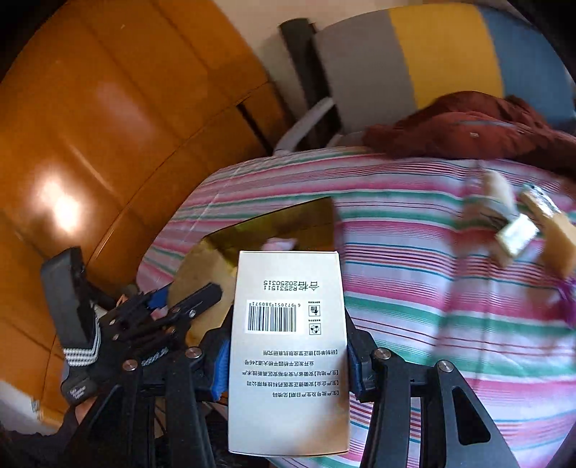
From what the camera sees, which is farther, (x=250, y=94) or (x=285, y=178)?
(x=250, y=94)

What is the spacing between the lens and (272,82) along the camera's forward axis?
1118 millimetres

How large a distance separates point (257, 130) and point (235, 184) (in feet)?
2.34

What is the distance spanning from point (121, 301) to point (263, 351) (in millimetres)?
726

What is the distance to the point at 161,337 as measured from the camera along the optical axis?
0.13m

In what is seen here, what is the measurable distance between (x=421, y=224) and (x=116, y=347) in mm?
346

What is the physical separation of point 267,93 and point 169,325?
4.657ft

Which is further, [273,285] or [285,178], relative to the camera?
[285,178]

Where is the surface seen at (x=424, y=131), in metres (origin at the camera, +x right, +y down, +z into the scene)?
(0.221, -0.194, 0.266)

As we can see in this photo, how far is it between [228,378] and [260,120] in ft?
4.33

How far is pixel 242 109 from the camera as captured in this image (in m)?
1.02

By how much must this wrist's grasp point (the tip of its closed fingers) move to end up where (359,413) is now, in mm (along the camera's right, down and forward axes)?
(69, 119, 35)

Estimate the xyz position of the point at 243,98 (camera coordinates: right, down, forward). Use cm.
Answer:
(-24.7, -86.5, 100.6)

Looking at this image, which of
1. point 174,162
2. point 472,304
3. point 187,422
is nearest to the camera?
point 187,422

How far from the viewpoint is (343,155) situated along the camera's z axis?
1.422ft

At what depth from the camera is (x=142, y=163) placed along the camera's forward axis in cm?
72.4

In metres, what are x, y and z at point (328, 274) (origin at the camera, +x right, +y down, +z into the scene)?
(0.019, 0.010, 0.099)

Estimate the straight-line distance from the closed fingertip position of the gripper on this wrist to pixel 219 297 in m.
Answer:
0.09

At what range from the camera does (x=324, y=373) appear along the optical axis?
3.01 inches

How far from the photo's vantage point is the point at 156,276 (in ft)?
1.79

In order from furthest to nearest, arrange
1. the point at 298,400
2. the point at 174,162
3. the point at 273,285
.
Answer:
1. the point at 174,162
2. the point at 273,285
3. the point at 298,400

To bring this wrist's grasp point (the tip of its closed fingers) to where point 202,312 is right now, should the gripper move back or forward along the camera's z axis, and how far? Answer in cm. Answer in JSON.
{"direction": "forward", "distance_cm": 5.2}

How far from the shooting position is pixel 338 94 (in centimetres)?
77.3

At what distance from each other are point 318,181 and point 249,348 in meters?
0.39

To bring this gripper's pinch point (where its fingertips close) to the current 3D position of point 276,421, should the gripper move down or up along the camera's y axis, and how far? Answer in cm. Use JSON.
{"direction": "down", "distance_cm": 2.7}

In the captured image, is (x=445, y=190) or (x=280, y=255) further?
(x=445, y=190)

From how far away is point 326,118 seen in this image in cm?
93.3
